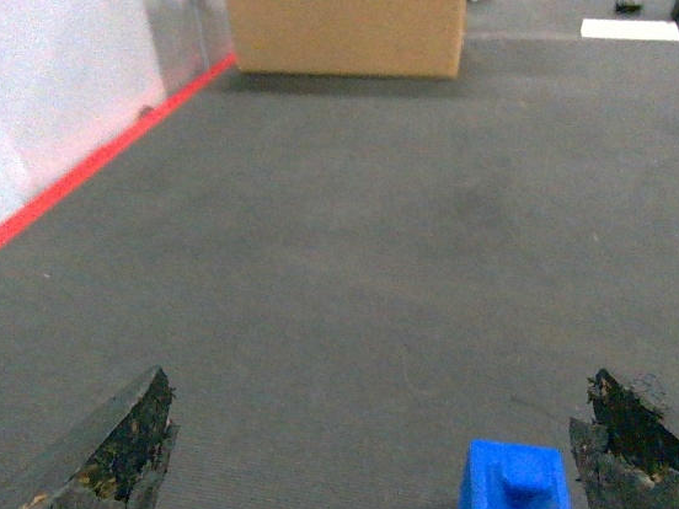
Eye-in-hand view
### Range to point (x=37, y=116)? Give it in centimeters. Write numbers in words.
Sixty-nine centimetres

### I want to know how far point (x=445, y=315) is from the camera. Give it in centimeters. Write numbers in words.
Forty-four centimetres

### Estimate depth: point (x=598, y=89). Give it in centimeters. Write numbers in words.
Ninety-one centimetres

